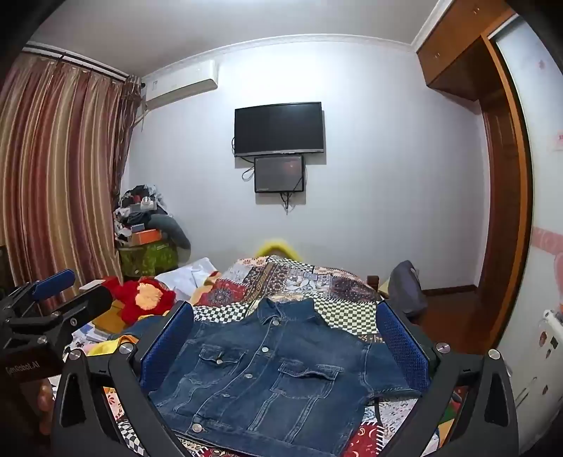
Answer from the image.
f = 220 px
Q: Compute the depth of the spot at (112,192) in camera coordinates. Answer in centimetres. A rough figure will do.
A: 170 centimetres
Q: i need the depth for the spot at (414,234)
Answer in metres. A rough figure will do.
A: 1.66 metres
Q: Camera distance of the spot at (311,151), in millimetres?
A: 1610 millimetres
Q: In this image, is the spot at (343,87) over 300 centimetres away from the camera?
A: No
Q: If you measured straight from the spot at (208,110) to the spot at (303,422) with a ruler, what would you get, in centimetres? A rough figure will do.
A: 222 centimetres
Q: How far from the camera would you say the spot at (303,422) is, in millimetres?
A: 247 millimetres
